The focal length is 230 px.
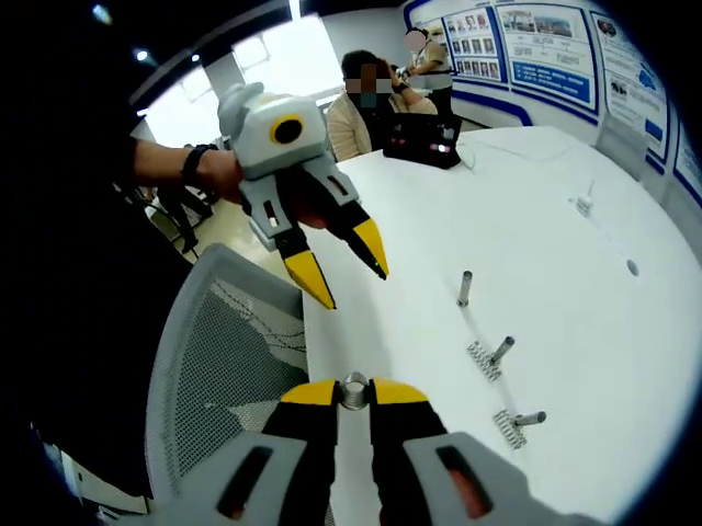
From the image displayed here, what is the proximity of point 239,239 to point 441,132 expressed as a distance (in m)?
2.21

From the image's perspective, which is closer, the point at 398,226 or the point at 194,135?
the point at 398,226

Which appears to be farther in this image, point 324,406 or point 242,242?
point 242,242

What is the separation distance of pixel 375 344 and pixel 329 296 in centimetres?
14.0

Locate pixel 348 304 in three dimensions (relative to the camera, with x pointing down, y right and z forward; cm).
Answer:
(4.6, -0.9, 32.5)

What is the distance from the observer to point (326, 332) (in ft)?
1.00

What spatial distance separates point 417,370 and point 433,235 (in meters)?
0.23

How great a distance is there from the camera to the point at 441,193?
437 mm

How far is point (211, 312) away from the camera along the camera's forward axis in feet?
0.81

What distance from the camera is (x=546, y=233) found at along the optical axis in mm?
297

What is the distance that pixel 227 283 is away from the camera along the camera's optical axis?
282mm

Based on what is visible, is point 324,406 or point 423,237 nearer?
point 324,406

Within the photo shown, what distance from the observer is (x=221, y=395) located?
0.21 meters

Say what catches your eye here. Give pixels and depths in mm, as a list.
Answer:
- held spring [353,391]: 104 mm

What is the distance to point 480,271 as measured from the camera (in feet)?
0.97

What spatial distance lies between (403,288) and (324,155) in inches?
8.07

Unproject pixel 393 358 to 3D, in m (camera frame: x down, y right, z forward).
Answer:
(0.103, 0.045, 0.256)

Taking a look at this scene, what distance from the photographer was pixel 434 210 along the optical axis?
1.333 ft
